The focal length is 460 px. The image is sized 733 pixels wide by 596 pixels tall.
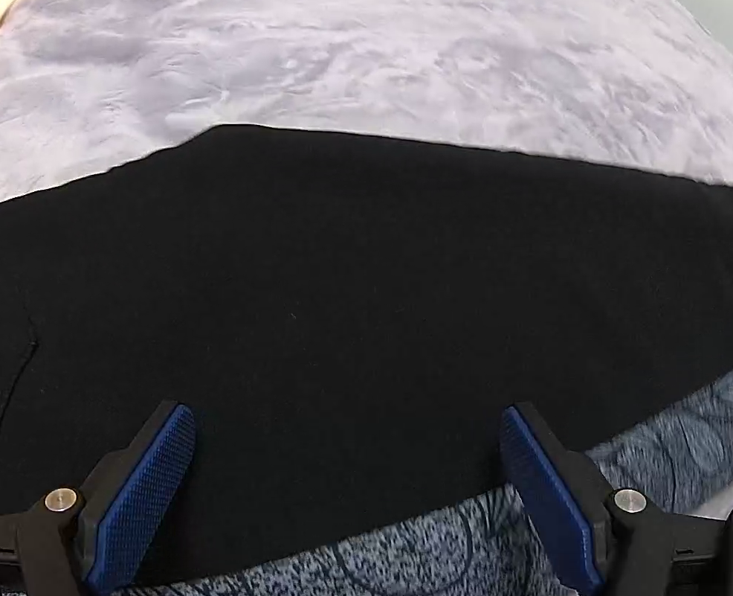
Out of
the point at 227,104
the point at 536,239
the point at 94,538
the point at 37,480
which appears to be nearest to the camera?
the point at 94,538

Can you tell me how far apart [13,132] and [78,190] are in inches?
4.59

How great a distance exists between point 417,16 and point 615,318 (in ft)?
0.919

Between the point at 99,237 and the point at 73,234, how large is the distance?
0.50 inches

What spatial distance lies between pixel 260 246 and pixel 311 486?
0.084 metres

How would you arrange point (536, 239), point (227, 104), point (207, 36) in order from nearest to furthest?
point (536, 239)
point (227, 104)
point (207, 36)

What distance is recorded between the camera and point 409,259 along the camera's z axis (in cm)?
16.6

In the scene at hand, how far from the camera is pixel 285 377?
0.136 meters

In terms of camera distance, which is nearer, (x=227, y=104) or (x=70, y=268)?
(x=70, y=268)

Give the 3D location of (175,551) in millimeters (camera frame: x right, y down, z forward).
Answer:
(-51, 69, 103)

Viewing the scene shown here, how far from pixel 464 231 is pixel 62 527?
162mm

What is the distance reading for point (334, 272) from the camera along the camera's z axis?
158 mm

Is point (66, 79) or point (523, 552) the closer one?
point (523, 552)

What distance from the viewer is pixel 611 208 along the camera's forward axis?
0.199 metres

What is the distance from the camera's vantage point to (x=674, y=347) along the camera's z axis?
0.540 ft

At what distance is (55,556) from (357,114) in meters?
0.235

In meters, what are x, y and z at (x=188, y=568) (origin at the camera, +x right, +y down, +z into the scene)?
(-0.047, 0.073, 0.102)

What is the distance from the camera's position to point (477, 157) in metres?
0.201

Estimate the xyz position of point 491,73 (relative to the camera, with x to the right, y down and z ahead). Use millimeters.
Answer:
(86, -152, 279)

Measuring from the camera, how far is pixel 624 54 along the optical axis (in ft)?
1.130

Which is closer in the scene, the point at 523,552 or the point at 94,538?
the point at 94,538

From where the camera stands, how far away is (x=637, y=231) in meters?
0.196

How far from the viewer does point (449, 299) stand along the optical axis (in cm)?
15.9
